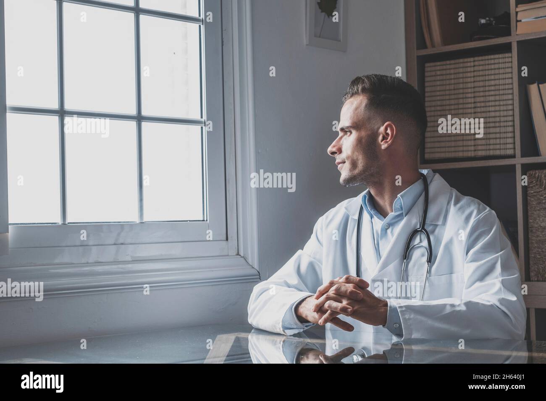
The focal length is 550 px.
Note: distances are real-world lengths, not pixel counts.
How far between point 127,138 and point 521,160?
1355 mm

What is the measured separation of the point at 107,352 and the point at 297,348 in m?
0.44

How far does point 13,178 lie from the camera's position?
148 cm

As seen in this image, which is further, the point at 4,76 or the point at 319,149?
the point at 319,149

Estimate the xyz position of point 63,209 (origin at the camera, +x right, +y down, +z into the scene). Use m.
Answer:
(-0.60, 0.03, 1.57)

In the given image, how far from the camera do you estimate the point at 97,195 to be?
1.62 m

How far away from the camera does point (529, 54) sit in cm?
202

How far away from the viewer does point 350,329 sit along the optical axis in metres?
1.32

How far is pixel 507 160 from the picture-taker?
1964mm

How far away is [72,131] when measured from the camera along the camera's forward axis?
1584 millimetres

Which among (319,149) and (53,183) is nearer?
(53,183)

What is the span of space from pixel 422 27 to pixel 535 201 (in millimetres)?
820

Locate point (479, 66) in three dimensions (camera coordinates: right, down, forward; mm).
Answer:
(771, -503, 2041)

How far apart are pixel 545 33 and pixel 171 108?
4.30 feet

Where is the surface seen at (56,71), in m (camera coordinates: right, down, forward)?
(-0.62, -0.37, 1.57)

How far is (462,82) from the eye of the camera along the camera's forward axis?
2.08 m

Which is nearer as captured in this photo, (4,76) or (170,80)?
(4,76)

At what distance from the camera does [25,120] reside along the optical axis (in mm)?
1519

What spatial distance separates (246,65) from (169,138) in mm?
352

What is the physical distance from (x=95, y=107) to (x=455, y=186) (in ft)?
4.68

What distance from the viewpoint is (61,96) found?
1567 millimetres
